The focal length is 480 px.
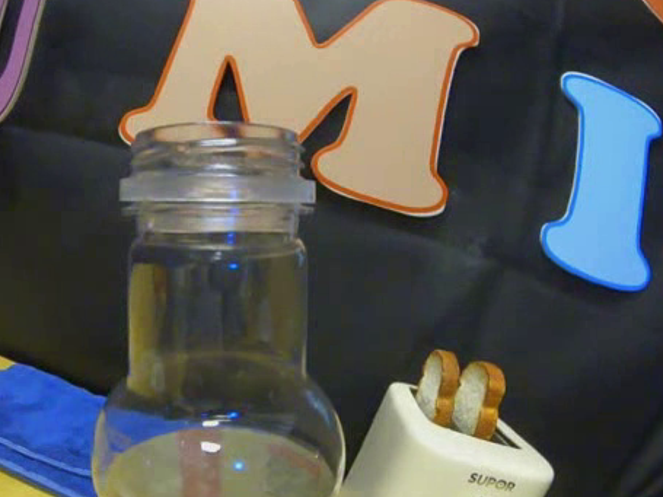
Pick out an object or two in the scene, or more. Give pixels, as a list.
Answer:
- water bottle (219, 491)

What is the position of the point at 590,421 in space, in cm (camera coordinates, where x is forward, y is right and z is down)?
(41.4, 29.0, 18.6)

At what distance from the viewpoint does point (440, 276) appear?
42.3 cm

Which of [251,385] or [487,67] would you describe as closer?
[251,385]

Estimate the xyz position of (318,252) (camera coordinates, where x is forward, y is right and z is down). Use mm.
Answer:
(421, -11, 4)

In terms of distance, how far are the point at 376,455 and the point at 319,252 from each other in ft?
0.67

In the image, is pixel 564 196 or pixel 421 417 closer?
pixel 421 417

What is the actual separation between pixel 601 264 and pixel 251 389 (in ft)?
1.47

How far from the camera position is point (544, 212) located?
0.43m

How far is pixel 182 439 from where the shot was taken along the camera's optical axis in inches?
2.84

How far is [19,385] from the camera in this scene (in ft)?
1.15

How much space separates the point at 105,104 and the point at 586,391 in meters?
0.59

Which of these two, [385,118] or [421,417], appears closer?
[421,417]

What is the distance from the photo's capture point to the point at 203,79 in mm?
417

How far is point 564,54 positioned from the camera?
1.436ft

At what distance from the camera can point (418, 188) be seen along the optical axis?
0.42 meters

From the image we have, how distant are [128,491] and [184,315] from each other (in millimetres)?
39

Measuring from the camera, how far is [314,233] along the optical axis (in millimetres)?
422
